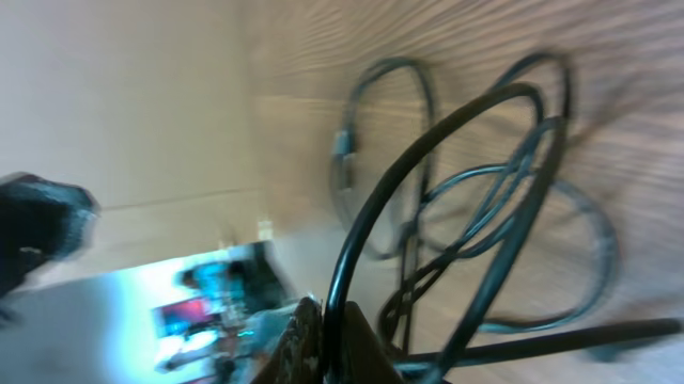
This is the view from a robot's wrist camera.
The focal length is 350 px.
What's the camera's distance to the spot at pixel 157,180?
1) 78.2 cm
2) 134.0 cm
1
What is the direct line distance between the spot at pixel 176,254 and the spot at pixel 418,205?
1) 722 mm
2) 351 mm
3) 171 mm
1
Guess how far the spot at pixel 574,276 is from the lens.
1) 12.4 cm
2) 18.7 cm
2
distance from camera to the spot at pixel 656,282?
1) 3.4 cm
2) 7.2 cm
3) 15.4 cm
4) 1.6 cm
3
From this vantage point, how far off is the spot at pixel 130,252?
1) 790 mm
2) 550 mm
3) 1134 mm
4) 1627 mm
1
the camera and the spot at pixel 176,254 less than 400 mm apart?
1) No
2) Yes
1
